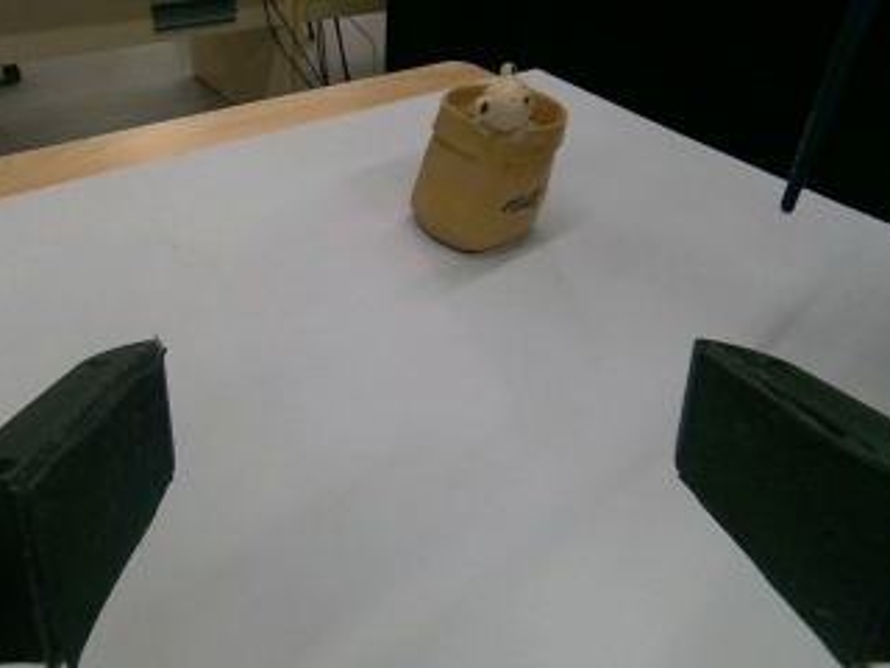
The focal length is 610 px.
### Does the cup at <488, 168> fit in 20 centimetres of space side to side?
A) Yes B) No
A) Yes

### I'd like the distance from the camera to the cup at <488, 168>.
A) 33 centimetres B) 258 centimetres C) 130 centimetres D) 65 centimetres
A) 33 centimetres

